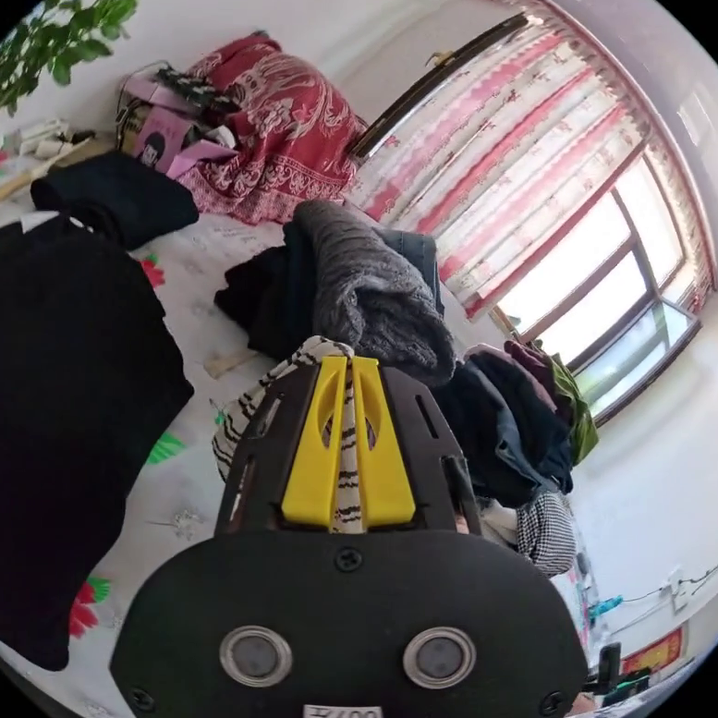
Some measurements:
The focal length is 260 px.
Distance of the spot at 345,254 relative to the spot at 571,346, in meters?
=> 2.4
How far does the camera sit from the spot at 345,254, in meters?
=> 0.3
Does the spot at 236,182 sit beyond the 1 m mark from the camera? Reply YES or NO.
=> NO
